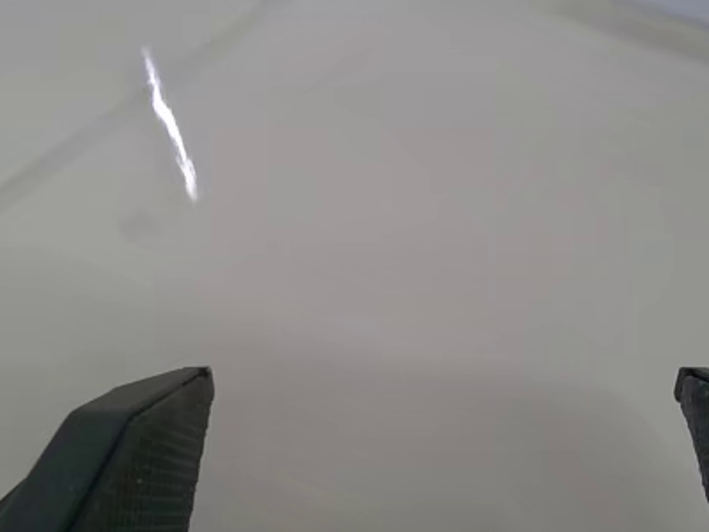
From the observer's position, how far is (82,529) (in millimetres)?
60

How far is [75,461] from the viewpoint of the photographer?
0.223ft

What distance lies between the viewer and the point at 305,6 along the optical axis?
23.9 centimetres

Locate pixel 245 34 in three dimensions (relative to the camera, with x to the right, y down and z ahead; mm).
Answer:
(-34, -73, 230)

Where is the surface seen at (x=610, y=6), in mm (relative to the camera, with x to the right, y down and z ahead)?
(82, -83, 227)

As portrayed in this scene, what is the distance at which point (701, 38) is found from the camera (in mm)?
211

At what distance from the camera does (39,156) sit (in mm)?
195

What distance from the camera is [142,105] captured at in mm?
207

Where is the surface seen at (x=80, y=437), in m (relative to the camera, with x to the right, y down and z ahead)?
(-0.028, 0.018, 0.072)

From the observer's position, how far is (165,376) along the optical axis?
95mm

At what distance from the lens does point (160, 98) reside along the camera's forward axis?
8.22 inches

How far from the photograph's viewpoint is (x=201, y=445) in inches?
3.71
